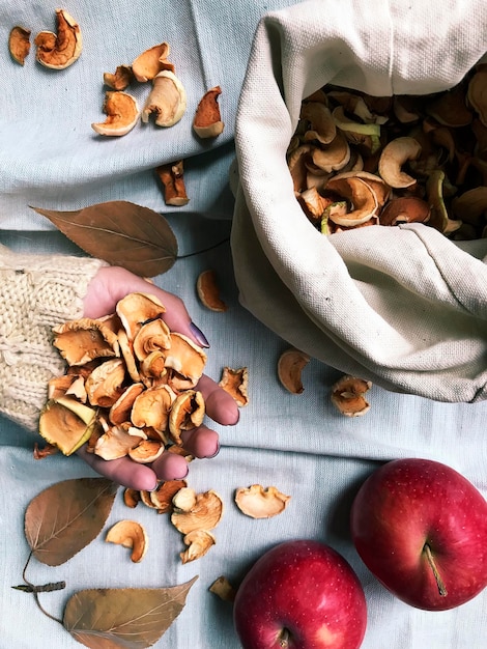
> what depth is the small apple chip on cloth @ x=261, y=501 at
In centimetres, please. Roughly is fine. Just the number.
58
> Estimate, in the real 3D scene, the distance from the small apple chip on cloth @ x=261, y=501 to the surface at x=363, y=102. In centimetres, please. Roughly is fine. Just the number.
25
> Estimate depth: the dried apple slice @ x=66, y=424. In centimetres, please. Roughly is fine. Just the number.
52
> what is distance of the surface at x=43, y=290 to the camera
In centimetres, please. Roughly is fine. Just the number.
53
> In this photo, does the curled apple chip @ x=85, y=341 lie less than 30 cm from the point the shot was taken from? Reply YES or NO.
NO.
> Give me the depth of the dried brown leaf @ x=120, y=235. In centimetres, please. Roughly is fine. Just the number.
57
